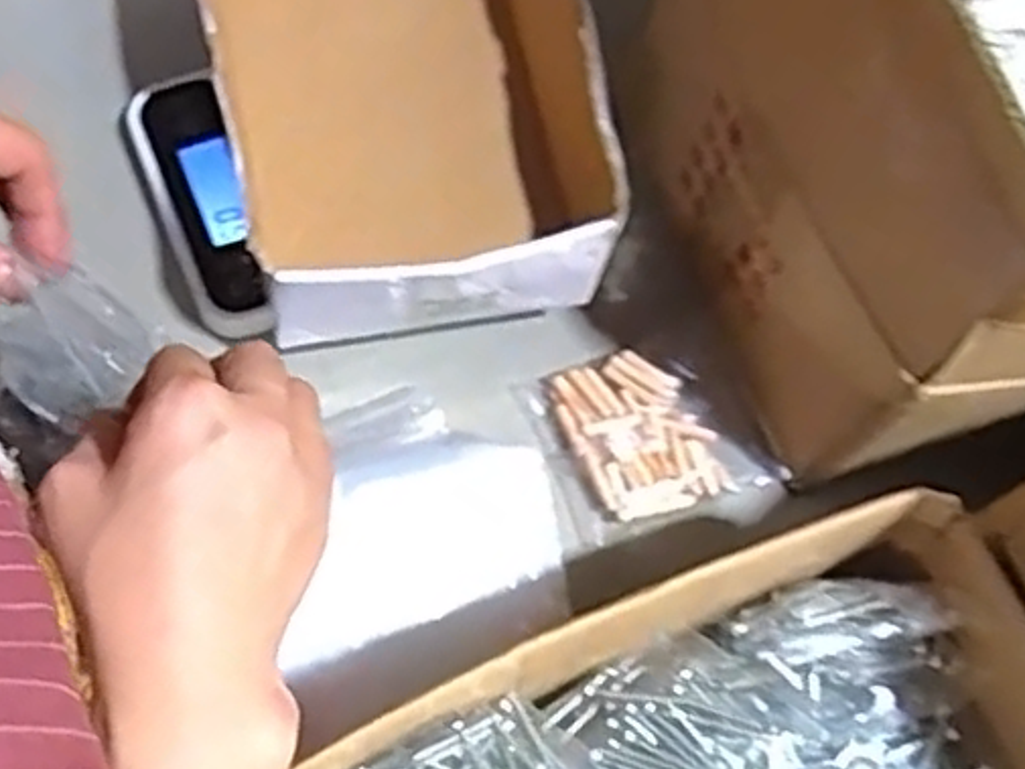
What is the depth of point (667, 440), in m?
0.572
